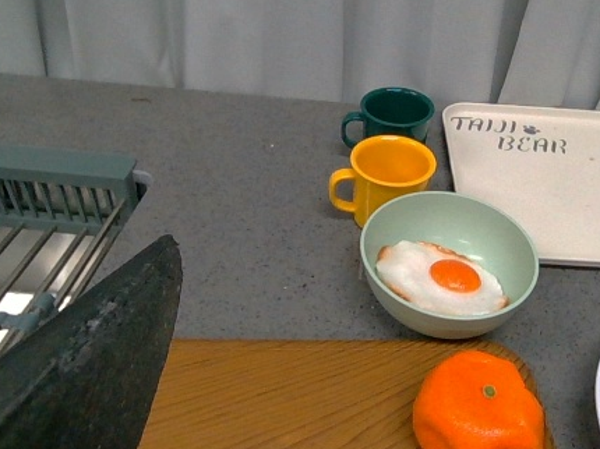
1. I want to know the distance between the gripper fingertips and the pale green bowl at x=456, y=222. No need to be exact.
15 inches away.
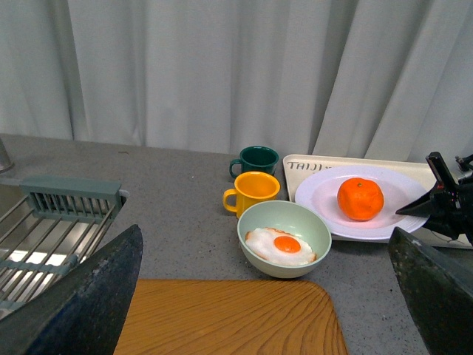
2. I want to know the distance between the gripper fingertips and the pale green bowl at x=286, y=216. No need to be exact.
15 inches away.
